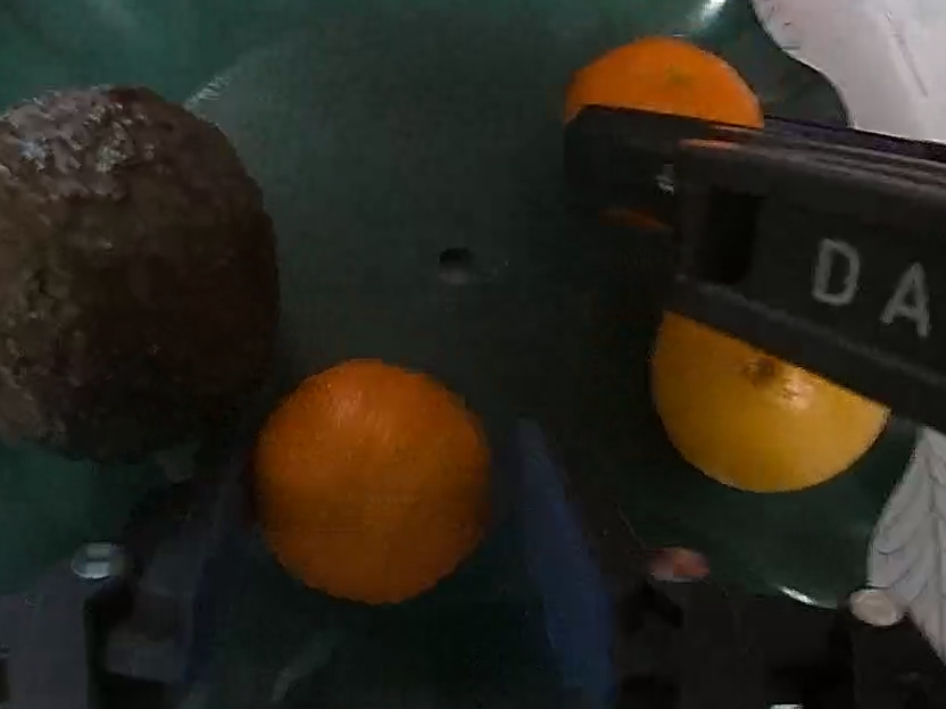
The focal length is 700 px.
### If the robot exchanged the positions of the dark avocado located at (82, 270) and the small orange located at (372, 460), would the dark avocado located at (82, 270) appear on the right or left of the small orange located at (372, 460)?
right

### Seen from the camera, does reaching the dark avocado located at (82, 270) from its left put the hand between the small orange located at (372, 460) and the dark avocado located at (82, 270)?
no

